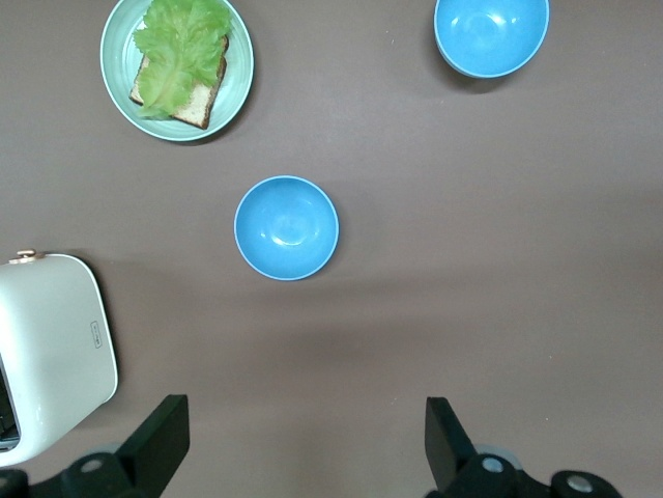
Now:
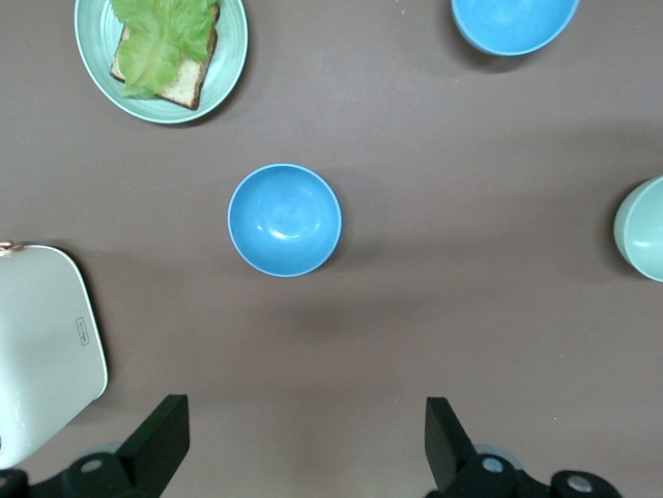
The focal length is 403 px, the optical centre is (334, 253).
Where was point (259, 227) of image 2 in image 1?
[263, 235]
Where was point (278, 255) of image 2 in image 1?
[280, 261]
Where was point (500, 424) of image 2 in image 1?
[495, 425]
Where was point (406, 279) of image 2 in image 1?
[400, 283]
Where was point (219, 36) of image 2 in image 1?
[227, 64]
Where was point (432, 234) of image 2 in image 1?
[424, 241]
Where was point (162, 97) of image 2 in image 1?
[175, 117]
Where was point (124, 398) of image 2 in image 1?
[133, 402]
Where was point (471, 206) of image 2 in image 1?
[459, 215]
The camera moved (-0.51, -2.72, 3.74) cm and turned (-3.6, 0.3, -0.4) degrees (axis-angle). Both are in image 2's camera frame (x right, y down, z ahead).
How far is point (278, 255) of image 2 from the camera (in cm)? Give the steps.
In image 1: (280, 261)
Lens distortion: small
Without the rotation = (280, 261) rotated by (3.6, -0.3, 0.4) degrees = (278, 235)
Shift in y = 235 - 255 = -20 px
Pixels from centre = 235 - 253 = -18 px
Depth = (focal length * move down - pixels from centre * move ahead) / shift = (403 * (-2.72) - (-18) * 3.74) / (-20) = (-1096.16 - (-67.32)) / (-20) = -1028.84 / (-20) = 51.4 cm
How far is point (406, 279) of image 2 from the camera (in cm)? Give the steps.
In image 1: (400, 283)
Lens distortion: small
Without the rotation = (400, 283) rotated by (3.6, -0.3, 0.4) degrees = (398, 258)
Shift in y = 258 - 279 = -21 px
Pixels from centre = 258 - 253 = 5 px
Depth = (focal length * move down - pixels from centre * move ahead) / shift = (403 * (-2.72) - 5 * 3.74) / (-21) = (-1096.16 - 18.7) / (-21) = -1114.86 / (-21) = 53.1 cm
